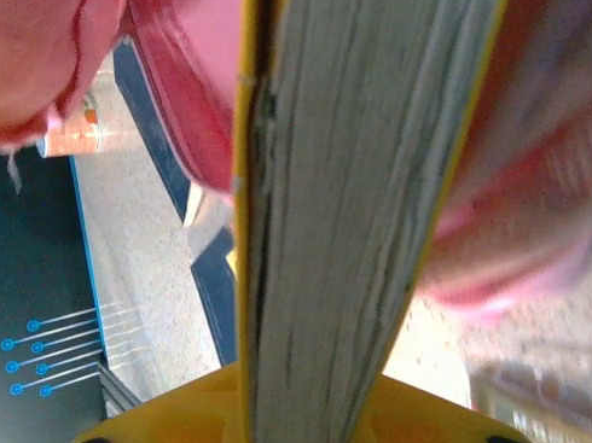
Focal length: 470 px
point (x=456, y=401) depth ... 0.212 m
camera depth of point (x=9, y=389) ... 0.724 m
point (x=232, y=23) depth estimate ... 0.220 m
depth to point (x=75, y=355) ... 0.784 m
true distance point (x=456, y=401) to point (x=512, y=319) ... 0.053 m
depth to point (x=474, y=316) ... 0.197 m
